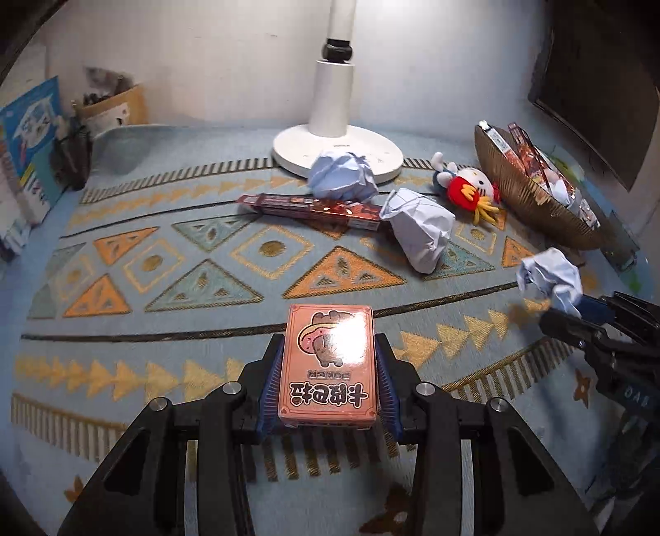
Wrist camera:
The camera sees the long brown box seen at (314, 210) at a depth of 19.3 cm.
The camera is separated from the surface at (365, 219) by 19.3 cm.
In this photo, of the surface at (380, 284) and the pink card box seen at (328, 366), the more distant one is the surface at (380, 284).
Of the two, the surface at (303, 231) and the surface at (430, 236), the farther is the surface at (303, 231).
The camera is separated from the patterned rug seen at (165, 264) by 16.8 cm.
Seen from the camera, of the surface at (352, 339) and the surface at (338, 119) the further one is the surface at (338, 119).
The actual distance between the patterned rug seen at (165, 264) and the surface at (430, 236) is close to 19.8 cm.
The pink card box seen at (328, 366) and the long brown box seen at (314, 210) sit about 12.8 cm from each other.
